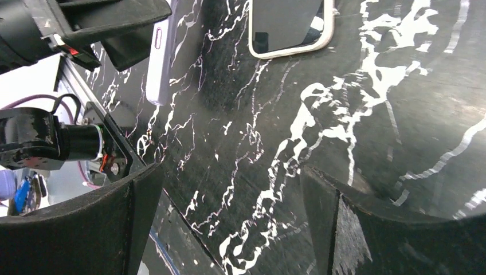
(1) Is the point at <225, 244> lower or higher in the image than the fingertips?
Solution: lower
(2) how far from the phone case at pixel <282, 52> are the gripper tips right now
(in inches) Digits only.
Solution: 4.7
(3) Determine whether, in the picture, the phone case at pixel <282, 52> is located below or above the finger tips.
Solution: above
